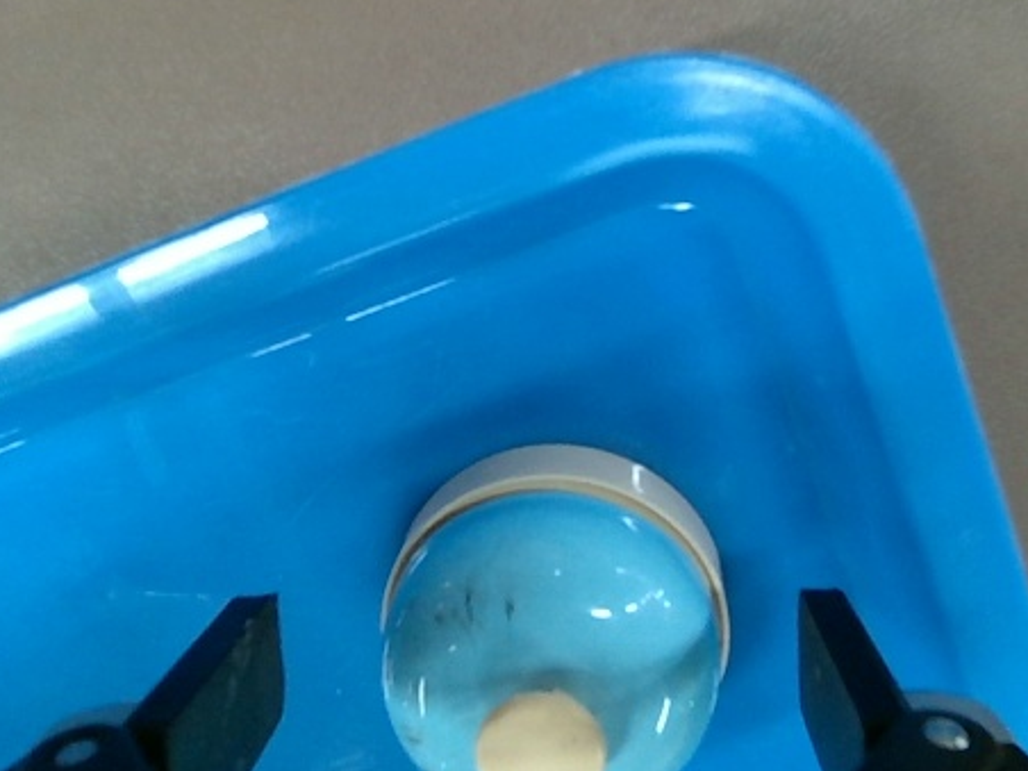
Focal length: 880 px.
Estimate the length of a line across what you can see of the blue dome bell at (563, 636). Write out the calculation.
Physical span ≈ 5.8 cm
Edges: (383, 636), (728, 636)
Span in the image = 728 - 383 = 345 px
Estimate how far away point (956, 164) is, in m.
0.155
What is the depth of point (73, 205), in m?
0.163
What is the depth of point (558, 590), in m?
0.135
